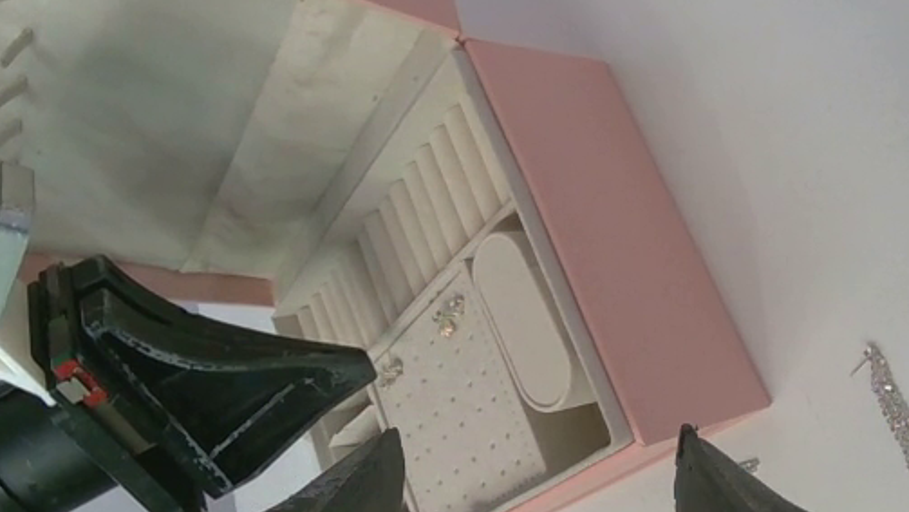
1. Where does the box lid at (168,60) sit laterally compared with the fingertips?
left: 144 millimeters
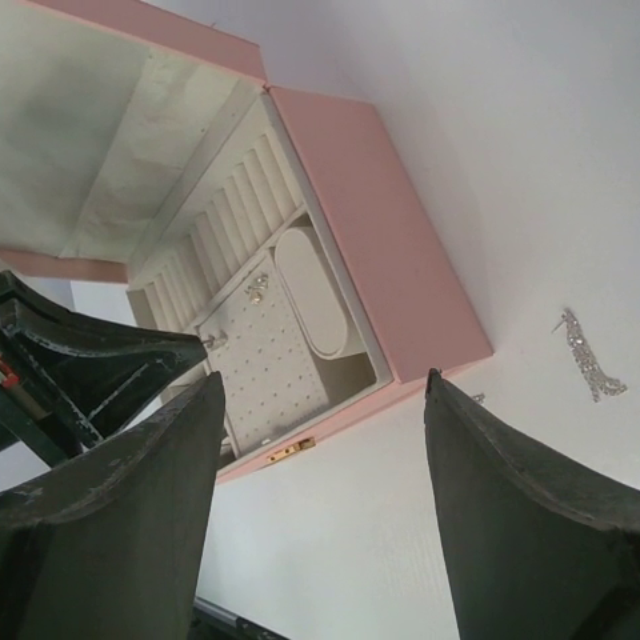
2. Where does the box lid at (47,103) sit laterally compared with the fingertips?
left: 147 millimeters
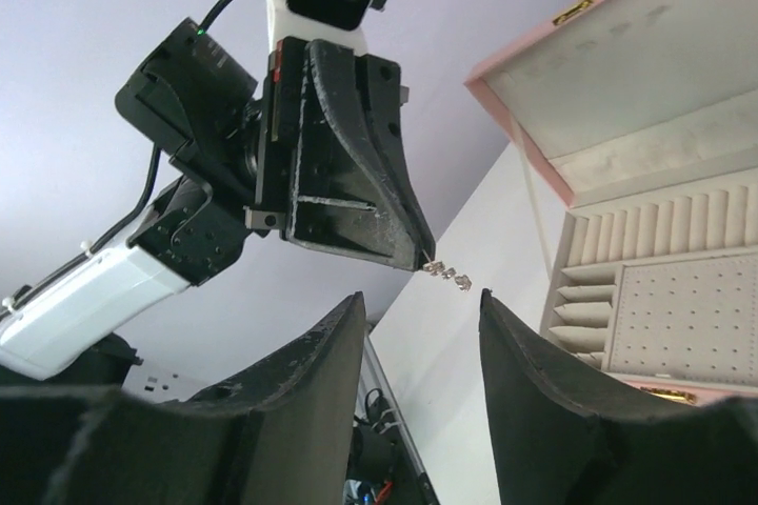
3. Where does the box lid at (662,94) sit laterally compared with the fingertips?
right: 186 millimeters
